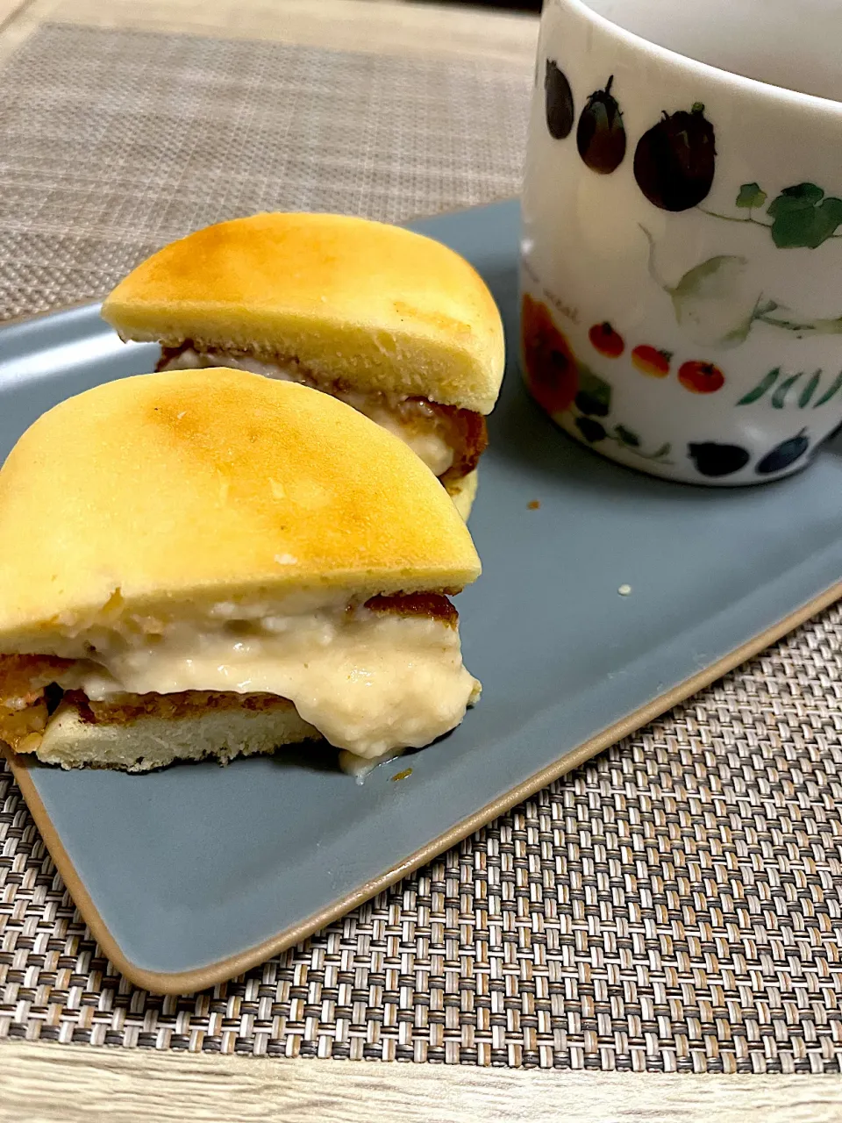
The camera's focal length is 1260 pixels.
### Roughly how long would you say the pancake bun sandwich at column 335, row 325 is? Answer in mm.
About 88 mm

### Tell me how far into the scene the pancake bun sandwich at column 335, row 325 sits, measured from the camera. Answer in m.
About 0.287 m

